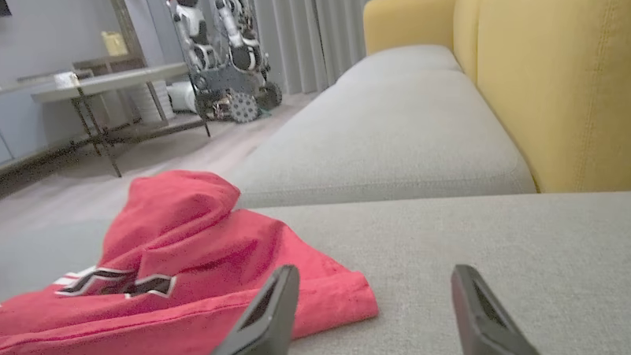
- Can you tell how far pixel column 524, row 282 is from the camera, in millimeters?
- 259 mm.
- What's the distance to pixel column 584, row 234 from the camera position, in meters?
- 0.31 m.
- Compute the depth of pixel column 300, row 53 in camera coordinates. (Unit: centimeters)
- 379 cm.
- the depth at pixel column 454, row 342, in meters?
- 0.22 m.
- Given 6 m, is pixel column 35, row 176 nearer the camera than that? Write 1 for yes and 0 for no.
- 1
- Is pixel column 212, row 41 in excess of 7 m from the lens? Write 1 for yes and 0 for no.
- 0
